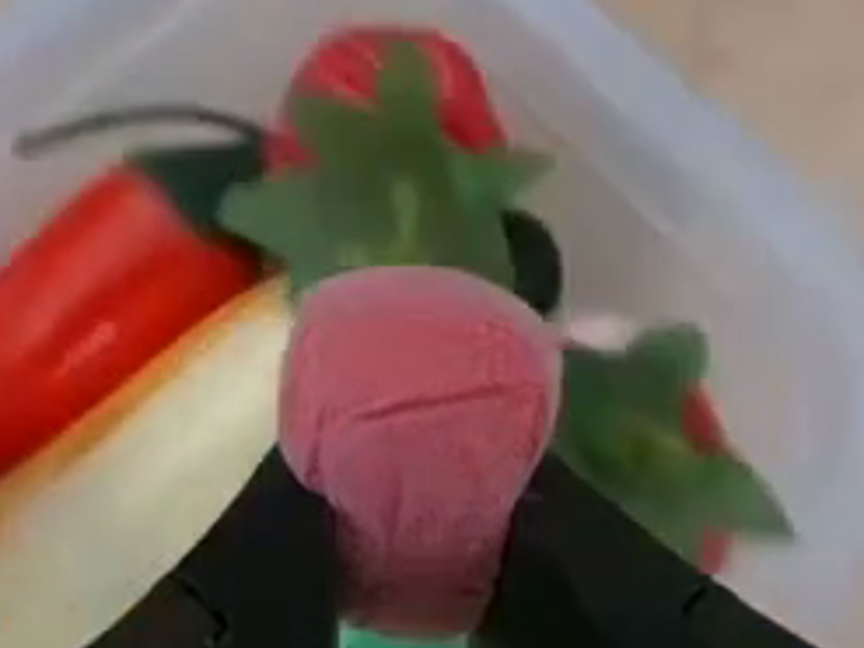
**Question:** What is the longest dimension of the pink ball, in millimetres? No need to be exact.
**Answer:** 29

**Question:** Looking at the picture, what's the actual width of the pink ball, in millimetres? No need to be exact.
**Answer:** 20

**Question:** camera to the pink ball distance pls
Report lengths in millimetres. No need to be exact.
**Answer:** 90

